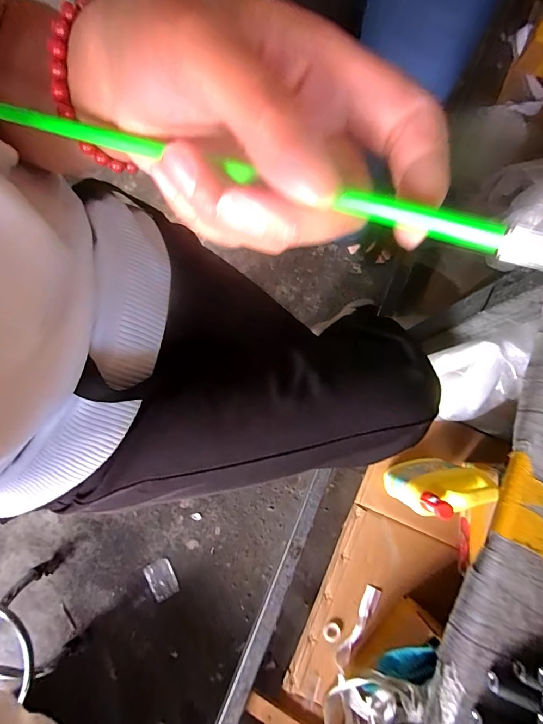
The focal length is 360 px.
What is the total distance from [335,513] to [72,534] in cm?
68.4

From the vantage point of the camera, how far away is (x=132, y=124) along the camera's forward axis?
0.480 feet

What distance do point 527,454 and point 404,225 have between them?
0.168 m

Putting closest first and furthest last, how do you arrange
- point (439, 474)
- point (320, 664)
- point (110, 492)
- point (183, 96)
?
point (183, 96), point (110, 492), point (439, 474), point (320, 664)

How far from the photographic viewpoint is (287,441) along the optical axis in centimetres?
35.9

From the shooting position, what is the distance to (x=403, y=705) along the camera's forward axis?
593 mm

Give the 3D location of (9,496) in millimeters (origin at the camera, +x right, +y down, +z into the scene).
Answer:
(-240, 123, 331)

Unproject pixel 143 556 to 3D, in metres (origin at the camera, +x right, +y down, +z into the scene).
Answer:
(-0.328, 0.498, 0.927)

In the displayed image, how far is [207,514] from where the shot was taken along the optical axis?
0.943 meters

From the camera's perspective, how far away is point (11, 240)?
20.8cm

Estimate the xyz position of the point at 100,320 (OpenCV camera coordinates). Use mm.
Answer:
(-142, -34, 301)

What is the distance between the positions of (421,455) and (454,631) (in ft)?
2.233

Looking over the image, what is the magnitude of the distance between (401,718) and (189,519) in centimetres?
57.5

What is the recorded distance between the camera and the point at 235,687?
0.725m

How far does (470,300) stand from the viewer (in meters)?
0.397

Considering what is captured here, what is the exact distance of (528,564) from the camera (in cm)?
19.2

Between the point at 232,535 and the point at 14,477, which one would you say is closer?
the point at 14,477

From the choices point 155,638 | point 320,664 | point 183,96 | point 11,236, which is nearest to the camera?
point 183,96

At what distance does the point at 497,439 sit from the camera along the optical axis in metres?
0.825

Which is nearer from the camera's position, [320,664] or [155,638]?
[320,664]

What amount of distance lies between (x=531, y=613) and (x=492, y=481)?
0.531 m

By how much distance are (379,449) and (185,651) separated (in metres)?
0.852

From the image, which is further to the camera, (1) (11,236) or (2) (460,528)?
(2) (460,528)
